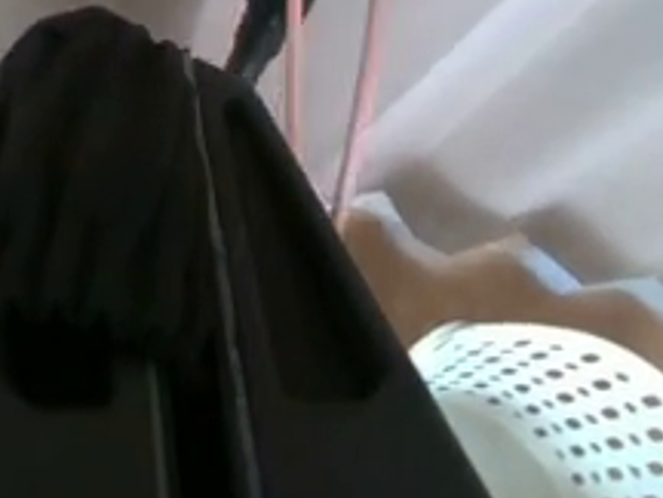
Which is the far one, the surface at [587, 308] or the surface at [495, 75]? The surface at [587, 308]
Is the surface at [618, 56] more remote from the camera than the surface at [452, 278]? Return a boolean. False
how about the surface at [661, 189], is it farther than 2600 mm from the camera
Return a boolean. False
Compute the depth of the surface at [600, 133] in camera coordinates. Roughly 1018 mm
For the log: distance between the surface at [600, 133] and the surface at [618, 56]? Roughly 110 mm
